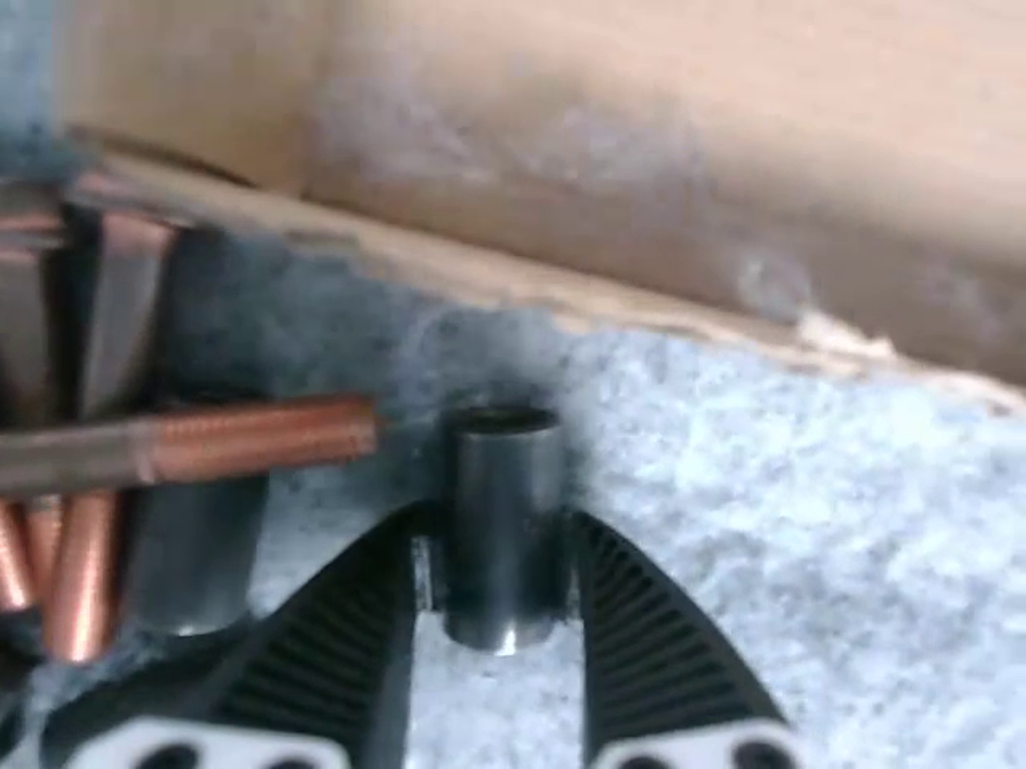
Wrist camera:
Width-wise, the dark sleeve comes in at 0.020m.
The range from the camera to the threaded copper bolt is 0.099m.
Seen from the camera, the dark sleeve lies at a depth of 0.106m.
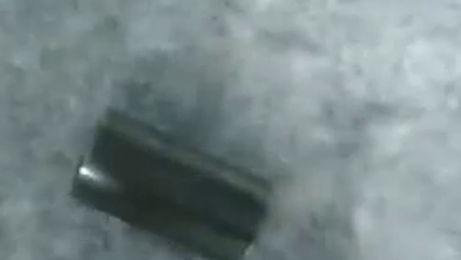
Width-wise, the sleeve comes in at 0.017m.
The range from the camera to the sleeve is 0.137m.
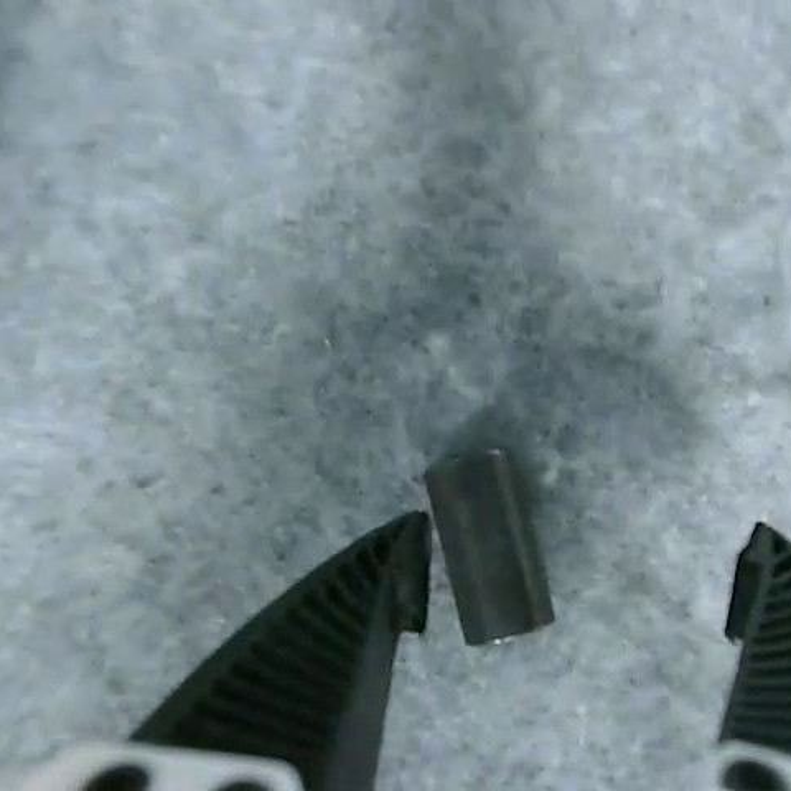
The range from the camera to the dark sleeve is 0.139m.
